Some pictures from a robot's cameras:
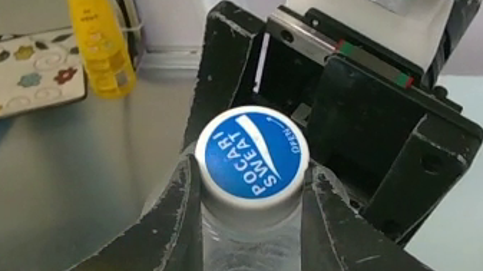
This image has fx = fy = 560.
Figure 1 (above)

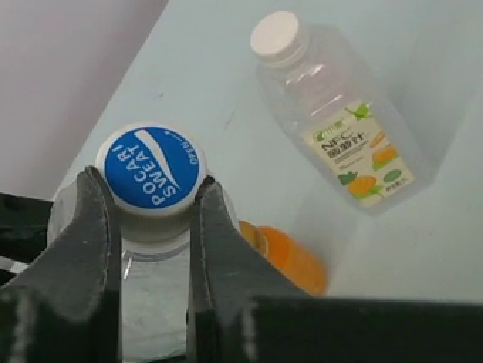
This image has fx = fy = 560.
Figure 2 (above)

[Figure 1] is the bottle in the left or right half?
Left.
